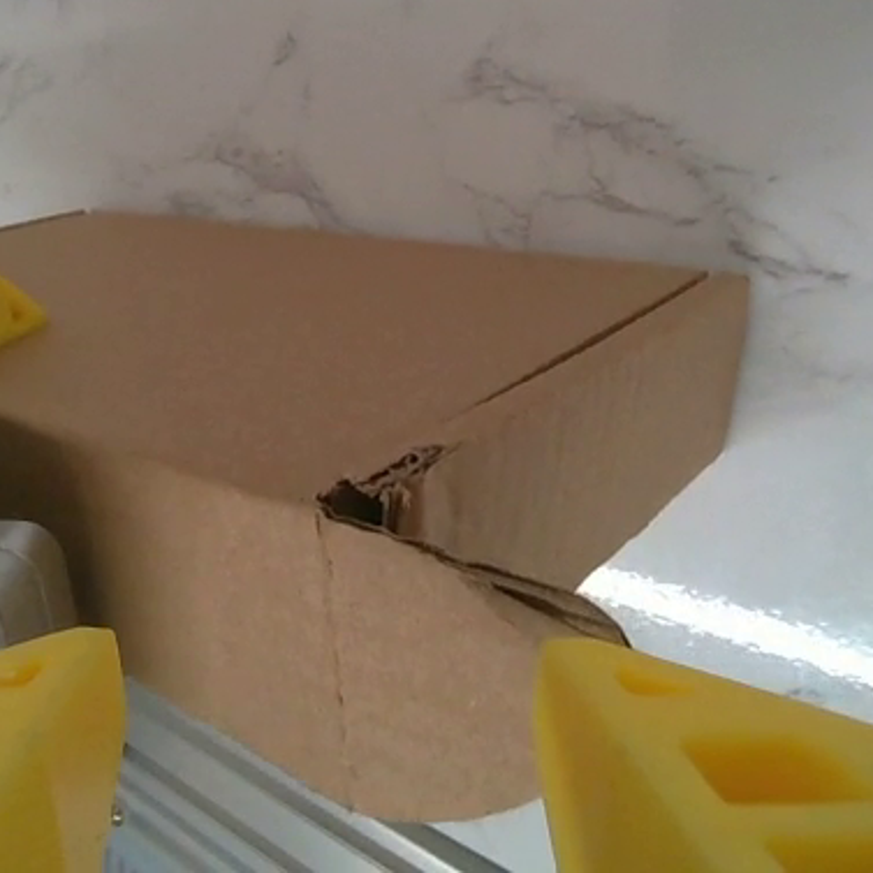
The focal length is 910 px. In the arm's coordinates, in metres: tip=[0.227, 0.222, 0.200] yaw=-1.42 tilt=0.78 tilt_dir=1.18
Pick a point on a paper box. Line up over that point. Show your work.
Paper box: at (279, 341)
Going straight down, the gripper lands at: (488, 594)
Offset right in the image ≈ -0.080 m
Offset up in the image ≈ 0.025 m
Image right, in the arm's axes = (cos(yaw), sin(yaw)) = (cos(-1.42), sin(-1.42)) = (0.150, -0.989)
Image up, in the arm's axes = (-sin(yaw), cos(yaw)) = (0.989, 0.150)
Move = offset right × image right + offset up × image up = -0.080 × (0.150, -0.989) + 0.025 × (0.989, 0.150) = (0.013, 0.083) m
New position = tip + move = (0.227, 0.222) + (0.013, 0.083) = (0.240, 0.305) m
Length of the move = √(0.013² + 0.083²) = 0.084 m
Lined up already (within 0.02 m)? 0.084 ≥ 0.02, so no
